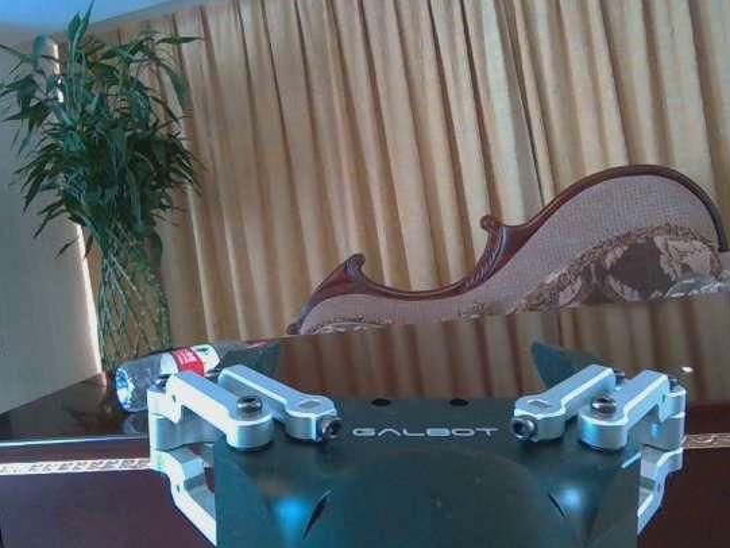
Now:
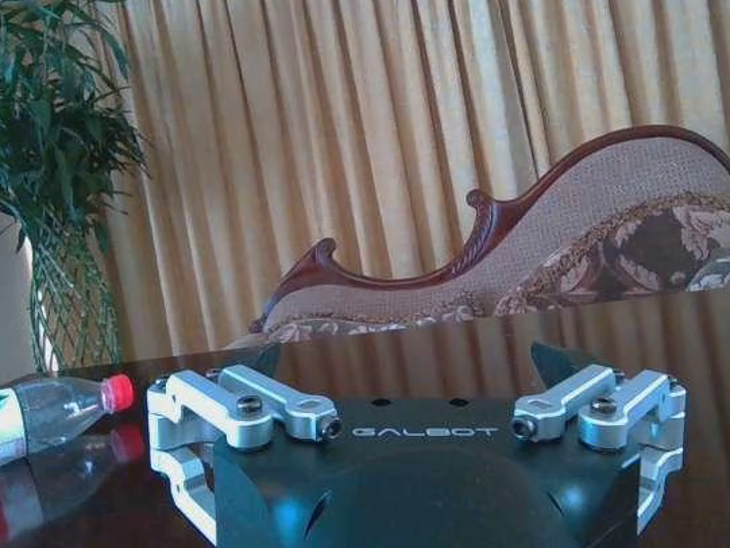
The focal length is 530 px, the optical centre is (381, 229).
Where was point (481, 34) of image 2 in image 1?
[495, 77]
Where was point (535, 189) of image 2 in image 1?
[539, 216]
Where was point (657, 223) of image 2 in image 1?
[641, 249]
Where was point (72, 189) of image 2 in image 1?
[140, 204]
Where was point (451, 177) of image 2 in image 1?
[466, 203]
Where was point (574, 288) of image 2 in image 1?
[570, 302]
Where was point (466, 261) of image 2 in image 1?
[478, 276]
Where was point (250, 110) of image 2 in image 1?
[288, 136]
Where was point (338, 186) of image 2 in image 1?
[364, 207]
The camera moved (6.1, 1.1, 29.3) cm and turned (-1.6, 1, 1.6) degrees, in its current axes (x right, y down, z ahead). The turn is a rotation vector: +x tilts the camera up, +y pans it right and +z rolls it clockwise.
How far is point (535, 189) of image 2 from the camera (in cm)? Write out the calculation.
Same point in image 1: (539, 216)
Lens distortion: small
Without the rotation = (539, 216) rotated by (1.6, -1, -1.6) degrees = (529, 197)
Parallax in y = 197 - 189 = 8 px, too small to triangulate
Depth ≈ 178.3 cm
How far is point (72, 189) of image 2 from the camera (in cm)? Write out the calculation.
Same point in image 1: (140, 204)
Lens distortion: small
Without the rotation = (140, 204) rotated by (1.6, -1, -1.6) degrees = (128, 196)
Parallax in x = 128 - 72 = 56 px
Pixels from centre = 128 - 381 = -253 px
Depth = (focal length · move right - pixels from centre · move ahead) / parallax = (530 · 6.1 - (-253) · 29.3) / 56 = (3233 - (-7412.9)) / 56 = 10645.9 / 56 = 190.1 cm
